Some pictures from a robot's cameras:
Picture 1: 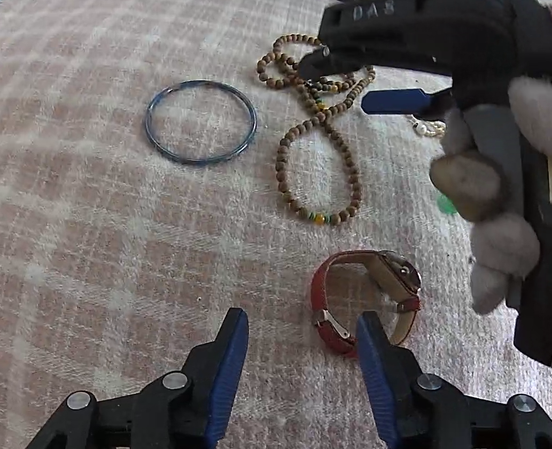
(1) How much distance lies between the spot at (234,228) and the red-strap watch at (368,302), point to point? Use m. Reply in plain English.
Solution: Roughly 0.082 meters in a straight line.
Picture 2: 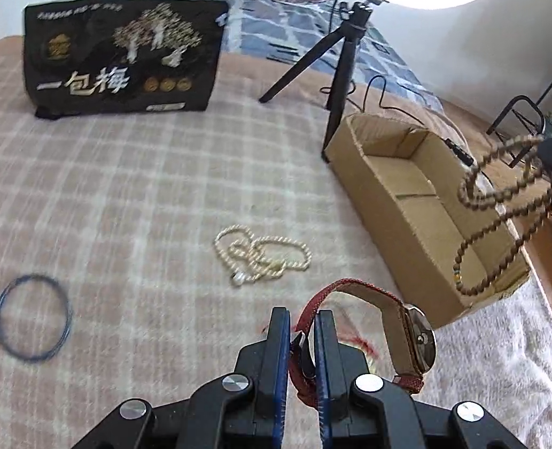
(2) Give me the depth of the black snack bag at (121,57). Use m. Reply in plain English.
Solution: Depth: 0.304 meters.
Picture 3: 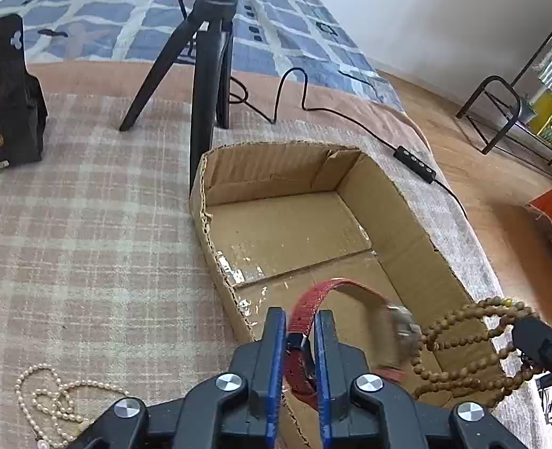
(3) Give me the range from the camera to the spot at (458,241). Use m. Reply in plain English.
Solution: It's about 0.376 meters away.
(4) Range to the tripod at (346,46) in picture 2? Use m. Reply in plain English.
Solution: Its depth is about 0.351 meters.
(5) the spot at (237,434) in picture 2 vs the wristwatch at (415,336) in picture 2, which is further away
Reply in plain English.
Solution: The wristwatch at (415,336) in picture 2, by depth.
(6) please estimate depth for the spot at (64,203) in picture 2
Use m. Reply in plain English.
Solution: Somewhere near 0.258 meters.
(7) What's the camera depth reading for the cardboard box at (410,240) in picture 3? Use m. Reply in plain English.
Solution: Approximately 0.275 meters.
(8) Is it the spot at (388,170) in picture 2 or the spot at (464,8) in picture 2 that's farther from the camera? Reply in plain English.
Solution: It's the spot at (464,8) in picture 2.
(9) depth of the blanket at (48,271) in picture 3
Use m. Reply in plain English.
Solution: 0.201 meters.
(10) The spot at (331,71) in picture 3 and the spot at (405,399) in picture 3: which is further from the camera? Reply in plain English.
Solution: The spot at (331,71) in picture 3 is more distant.
